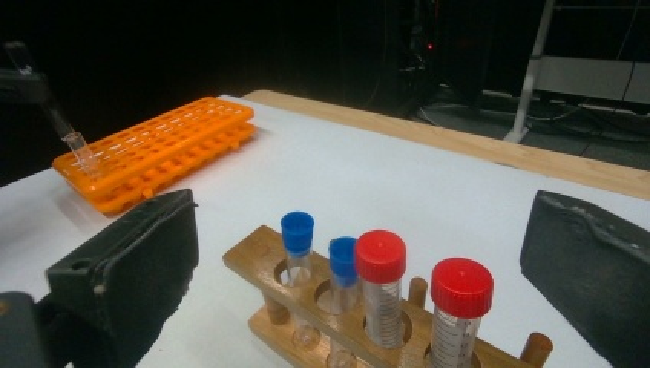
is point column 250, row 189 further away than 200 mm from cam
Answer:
yes
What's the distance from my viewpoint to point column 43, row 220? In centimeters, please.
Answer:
39.7 cm
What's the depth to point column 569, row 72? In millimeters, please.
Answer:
1412 mm
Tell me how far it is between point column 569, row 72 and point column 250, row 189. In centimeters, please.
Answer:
159.0 cm
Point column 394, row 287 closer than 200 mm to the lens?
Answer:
yes
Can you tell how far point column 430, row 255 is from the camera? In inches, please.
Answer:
11.6 in
